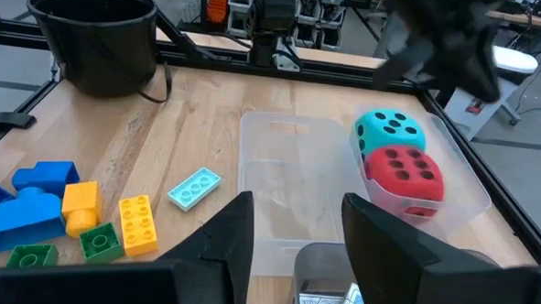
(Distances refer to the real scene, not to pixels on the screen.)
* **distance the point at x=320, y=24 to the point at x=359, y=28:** 166 cm
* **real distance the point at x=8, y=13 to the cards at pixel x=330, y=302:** 349 cm
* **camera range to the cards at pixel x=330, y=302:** 28 cm
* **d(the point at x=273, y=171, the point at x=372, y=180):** 14 cm
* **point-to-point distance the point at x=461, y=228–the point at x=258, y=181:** 29 cm
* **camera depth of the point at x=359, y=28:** 356 cm
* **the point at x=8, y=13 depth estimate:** 253 cm
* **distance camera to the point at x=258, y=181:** 41 cm
